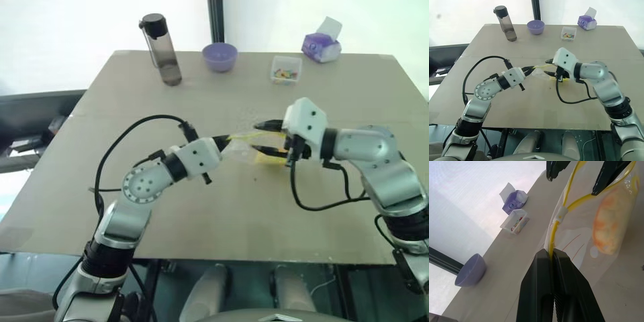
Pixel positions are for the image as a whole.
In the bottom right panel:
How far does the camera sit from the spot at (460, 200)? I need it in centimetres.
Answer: Roughly 73.3 centimetres.
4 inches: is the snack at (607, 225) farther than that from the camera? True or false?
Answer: True
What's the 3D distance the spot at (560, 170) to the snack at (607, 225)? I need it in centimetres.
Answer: I'd say 10.7 centimetres.
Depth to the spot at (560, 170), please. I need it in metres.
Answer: The spot at (560, 170) sits about 0.113 metres away.
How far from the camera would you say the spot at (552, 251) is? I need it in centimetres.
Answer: Roughly 8.7 centimetres from the viewpoint.
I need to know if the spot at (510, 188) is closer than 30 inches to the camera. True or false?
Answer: True
